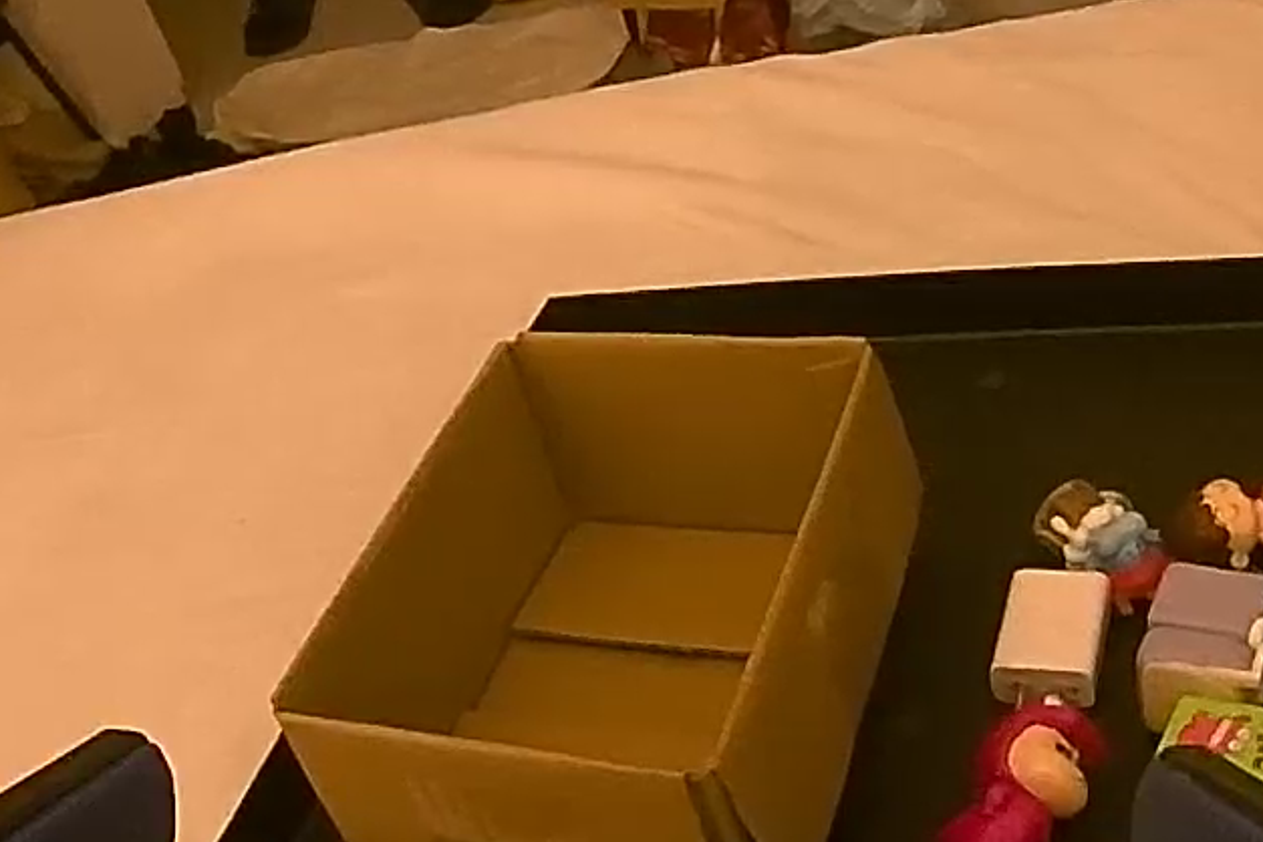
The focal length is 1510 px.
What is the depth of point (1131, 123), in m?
0.771
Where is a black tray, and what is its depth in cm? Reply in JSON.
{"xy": [1125, 375], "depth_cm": 62.9}
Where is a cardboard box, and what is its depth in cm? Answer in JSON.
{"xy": [587, 675], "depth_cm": 57.0}
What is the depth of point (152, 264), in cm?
98.4
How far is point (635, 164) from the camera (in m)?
0.892
